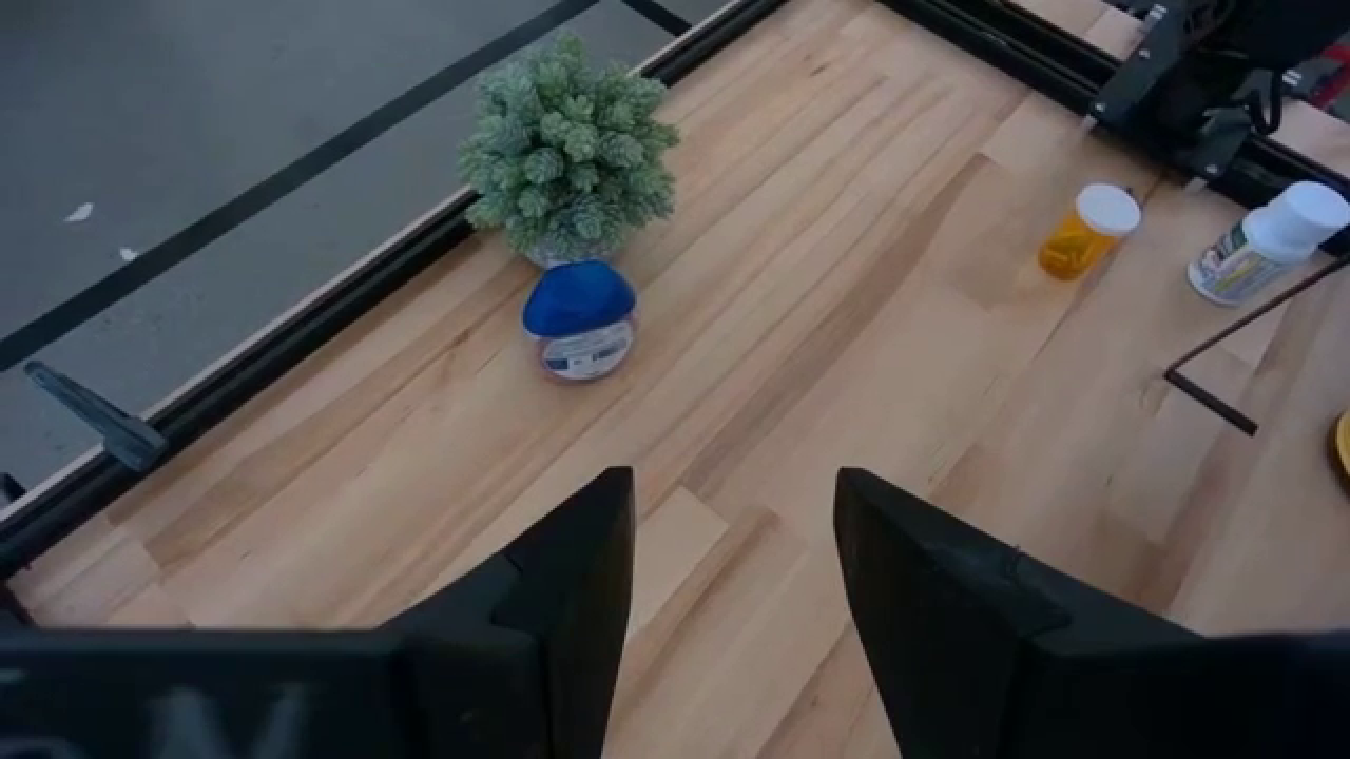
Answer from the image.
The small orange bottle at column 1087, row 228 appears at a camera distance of 509mm.
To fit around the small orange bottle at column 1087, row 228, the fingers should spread 44mm.
